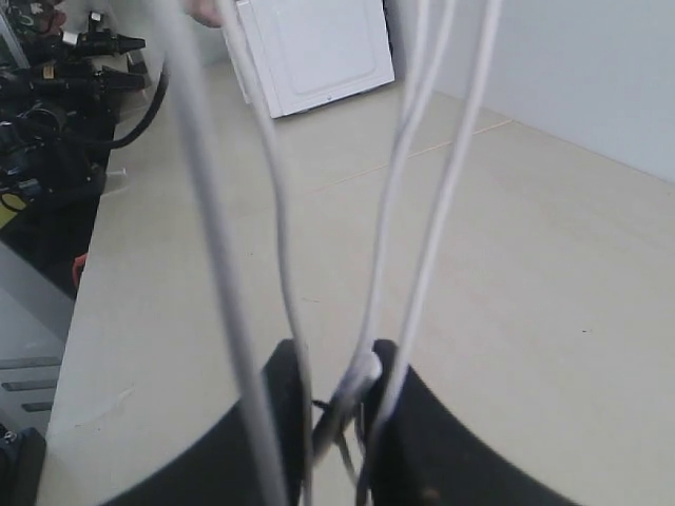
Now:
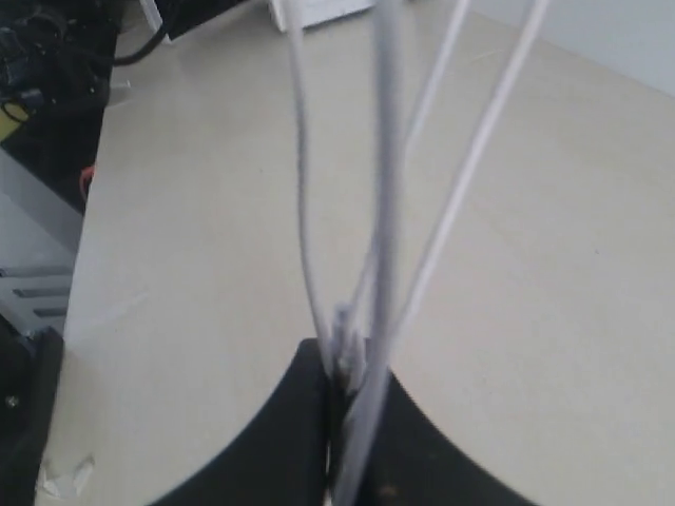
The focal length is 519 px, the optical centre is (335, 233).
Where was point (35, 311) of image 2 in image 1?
[23, 406]
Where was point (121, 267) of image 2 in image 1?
[109, 360]
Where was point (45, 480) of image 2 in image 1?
out of view
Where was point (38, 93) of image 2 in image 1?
[35, 183]
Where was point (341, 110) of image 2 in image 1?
[331, 190]
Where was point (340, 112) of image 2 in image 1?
[330, 192]
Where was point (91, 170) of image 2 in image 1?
[84, 258]
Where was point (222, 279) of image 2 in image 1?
[212, 370]
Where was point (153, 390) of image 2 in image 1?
hidden
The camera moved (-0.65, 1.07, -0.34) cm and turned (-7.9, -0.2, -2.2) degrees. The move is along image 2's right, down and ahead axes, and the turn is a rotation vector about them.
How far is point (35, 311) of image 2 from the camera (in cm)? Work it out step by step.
Same point in image 1: (23, 406)
Lens distortion: small
With the camera's turn undone = (23, 406) rotated by (7.9, 0.2, 2.2) degrees = (31, 318)
Parallax in y = 318 - 311 = 7 px, too small to triangulate
Depth: about 142.3 cm
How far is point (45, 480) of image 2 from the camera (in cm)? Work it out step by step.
Same point in image 1: out of view, so can't triangulate
Depth: about 38.1 cm
